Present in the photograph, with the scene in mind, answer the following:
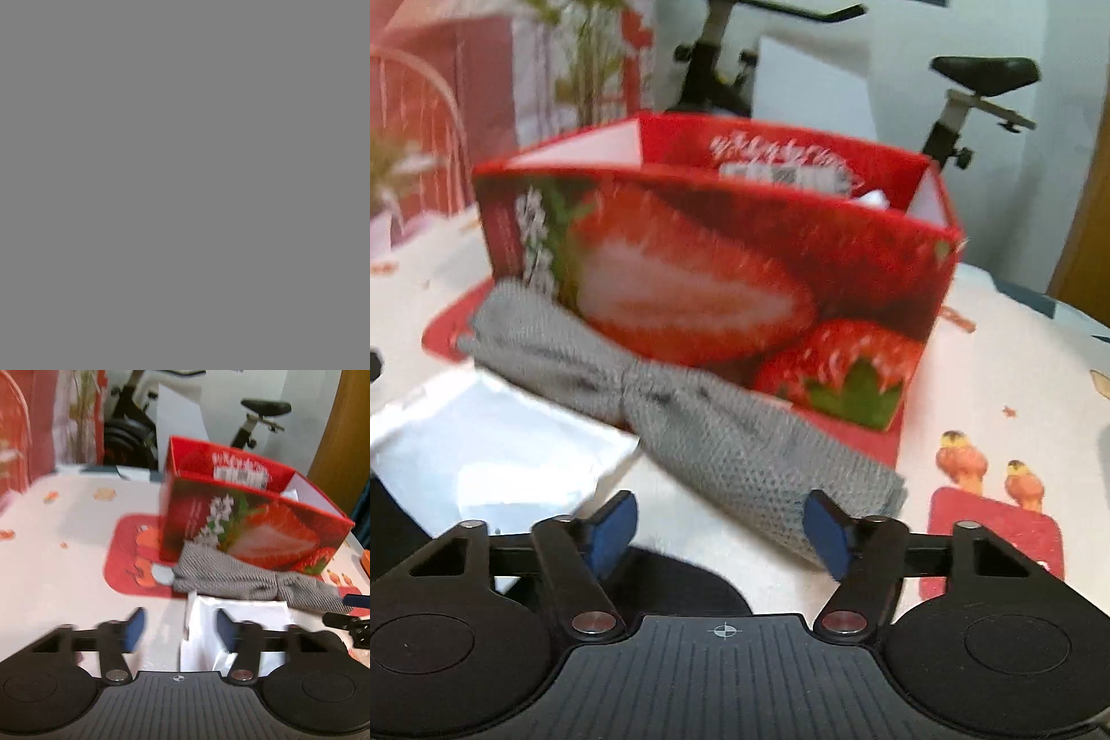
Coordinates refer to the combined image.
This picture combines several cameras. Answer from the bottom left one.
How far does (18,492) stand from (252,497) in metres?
0.471

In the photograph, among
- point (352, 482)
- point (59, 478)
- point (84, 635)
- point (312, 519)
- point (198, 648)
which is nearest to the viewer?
point (84, 635)

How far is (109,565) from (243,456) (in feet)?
1.159

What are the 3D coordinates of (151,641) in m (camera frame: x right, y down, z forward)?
(-0.035, 0.092, 0.213)

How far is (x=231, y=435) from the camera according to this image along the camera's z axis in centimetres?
114.8

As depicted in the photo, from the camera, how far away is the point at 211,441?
3.812ft

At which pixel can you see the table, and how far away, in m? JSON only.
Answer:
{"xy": [41, 569], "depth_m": 0.242}

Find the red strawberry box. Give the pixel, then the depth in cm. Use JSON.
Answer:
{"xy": [255, 529], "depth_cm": 27.4}

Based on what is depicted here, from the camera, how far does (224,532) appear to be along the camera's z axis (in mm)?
274

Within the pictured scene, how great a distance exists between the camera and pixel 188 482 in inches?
8.85

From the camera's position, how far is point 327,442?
0.627 metres

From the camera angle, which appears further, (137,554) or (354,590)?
(354,590)

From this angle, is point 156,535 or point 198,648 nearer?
point 198,648

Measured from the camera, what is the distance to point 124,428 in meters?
0.845

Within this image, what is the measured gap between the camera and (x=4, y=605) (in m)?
0.186

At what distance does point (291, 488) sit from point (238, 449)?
0.623 m

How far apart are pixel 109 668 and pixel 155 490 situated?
448 millimetres

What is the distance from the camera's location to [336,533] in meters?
0.284

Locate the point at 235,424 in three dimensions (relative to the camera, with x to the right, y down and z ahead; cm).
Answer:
(31.6, -80.0, 110.5)
